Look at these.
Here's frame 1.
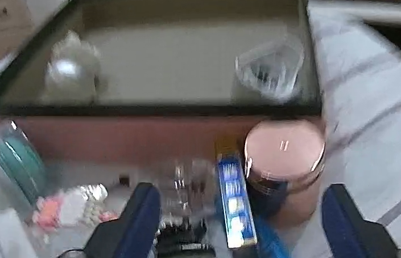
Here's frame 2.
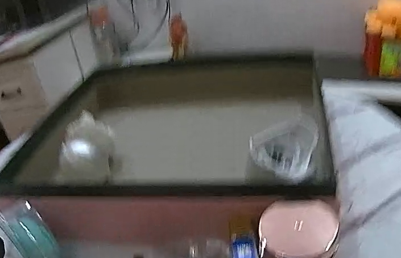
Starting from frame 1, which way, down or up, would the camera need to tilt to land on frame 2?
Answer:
up
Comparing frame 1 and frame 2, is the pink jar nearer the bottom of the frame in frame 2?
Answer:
yes
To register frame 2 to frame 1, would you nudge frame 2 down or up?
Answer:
up
